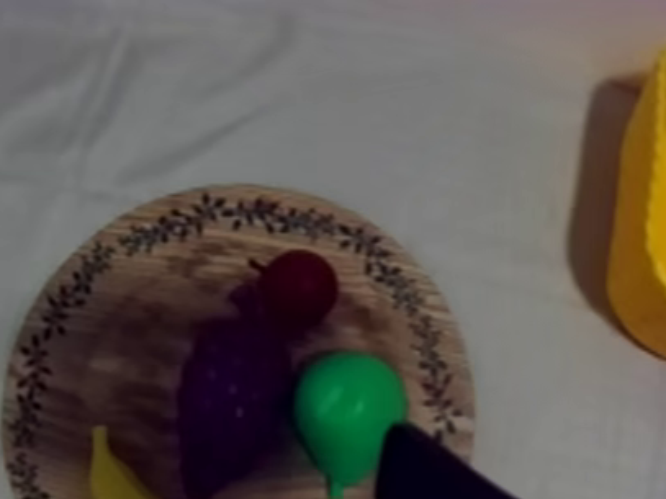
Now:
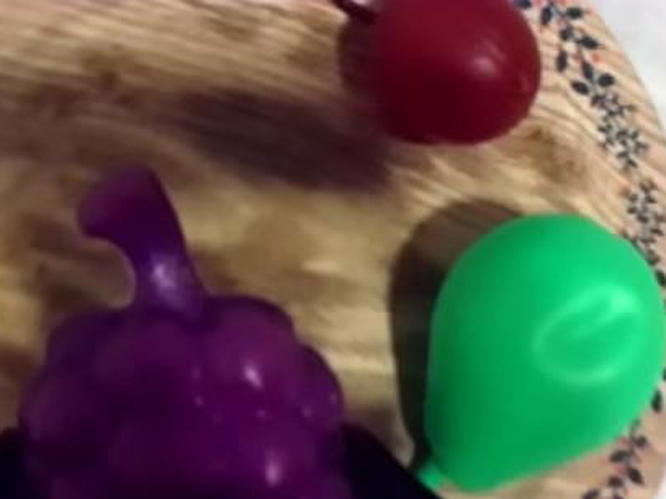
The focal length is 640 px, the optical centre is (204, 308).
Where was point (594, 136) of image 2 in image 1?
[390, 301]
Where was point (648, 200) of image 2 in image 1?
[427, 325]
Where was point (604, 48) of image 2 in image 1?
[393, 254]
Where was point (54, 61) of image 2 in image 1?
[132, 312]
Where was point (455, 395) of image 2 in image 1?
[308, 430]
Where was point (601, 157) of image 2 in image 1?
[395, 312]
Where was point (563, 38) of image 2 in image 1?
[368, 255]
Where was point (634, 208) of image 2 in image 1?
[418, 332]
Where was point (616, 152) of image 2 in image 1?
[403, 306]
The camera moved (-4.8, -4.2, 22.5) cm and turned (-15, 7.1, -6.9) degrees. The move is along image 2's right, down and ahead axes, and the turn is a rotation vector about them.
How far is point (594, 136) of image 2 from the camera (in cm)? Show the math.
Match in image 1: (390, 301)
Lens distortion: too large to triangulate
Estimated depth ≈ 16.8 cm
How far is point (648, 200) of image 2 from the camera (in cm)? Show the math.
Match in image 1: (427, 325)
Lens distortion: too large to triangulate
Estimated depth ≈ 16.9 cm
